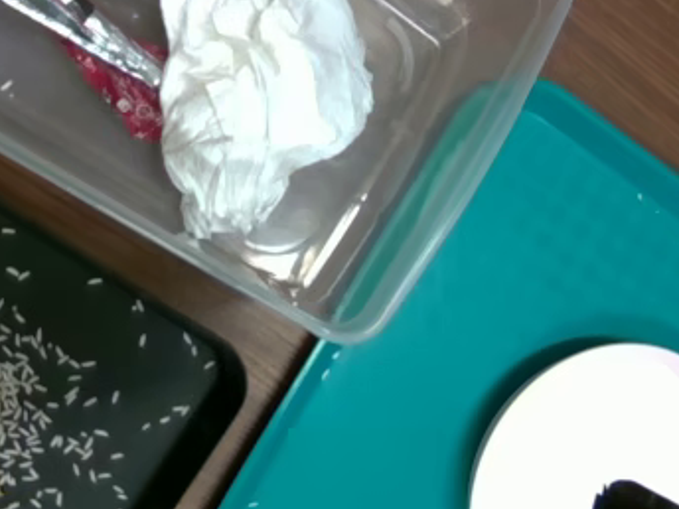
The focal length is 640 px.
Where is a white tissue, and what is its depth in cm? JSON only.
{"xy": [269, 79], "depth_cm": 29.4}
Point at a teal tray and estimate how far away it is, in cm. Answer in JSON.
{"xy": [593, 257], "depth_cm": 38.5}
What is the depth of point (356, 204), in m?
0.351
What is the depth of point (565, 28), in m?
0.375
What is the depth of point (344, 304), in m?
0.345
